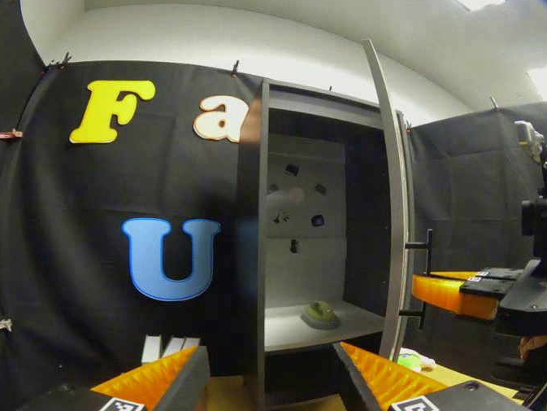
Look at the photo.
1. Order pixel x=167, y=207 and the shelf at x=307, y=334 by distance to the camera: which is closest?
The shelf at x=307, y=334
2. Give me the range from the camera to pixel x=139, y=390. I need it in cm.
7.5 centimetres
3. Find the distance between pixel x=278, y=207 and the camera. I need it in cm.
82.0 centimetres
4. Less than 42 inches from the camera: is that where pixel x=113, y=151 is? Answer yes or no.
Yes
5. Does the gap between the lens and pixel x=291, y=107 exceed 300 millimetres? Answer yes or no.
Yes
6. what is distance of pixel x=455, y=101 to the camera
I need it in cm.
168.5 centimetres
